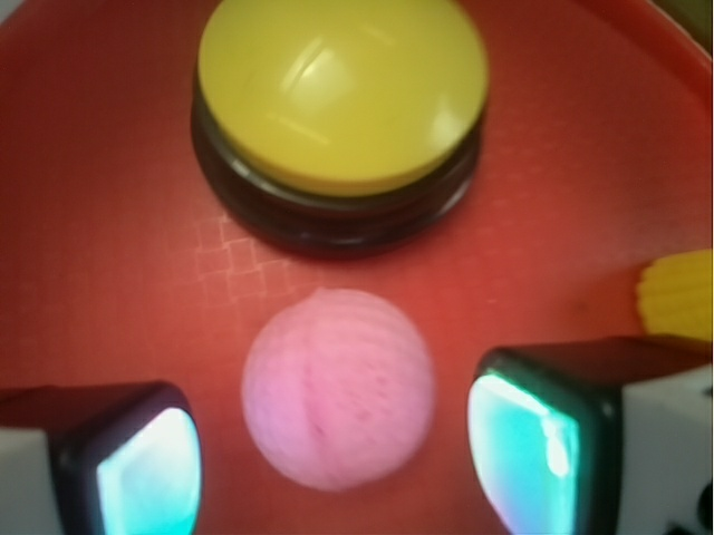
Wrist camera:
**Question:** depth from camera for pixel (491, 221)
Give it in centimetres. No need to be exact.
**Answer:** Estimated at 12 cm.

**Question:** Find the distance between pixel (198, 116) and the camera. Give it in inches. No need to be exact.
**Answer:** Depth: 4 in.

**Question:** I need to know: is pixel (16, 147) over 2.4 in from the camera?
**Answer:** Yes.

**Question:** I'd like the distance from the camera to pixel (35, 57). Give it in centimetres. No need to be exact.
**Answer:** 12 cm from the camera.

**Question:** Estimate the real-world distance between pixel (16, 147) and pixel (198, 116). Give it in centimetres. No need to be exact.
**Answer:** approx 7 cm

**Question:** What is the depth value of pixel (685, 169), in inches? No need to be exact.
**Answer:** Pixel (685, 169) sits about 5 in away.

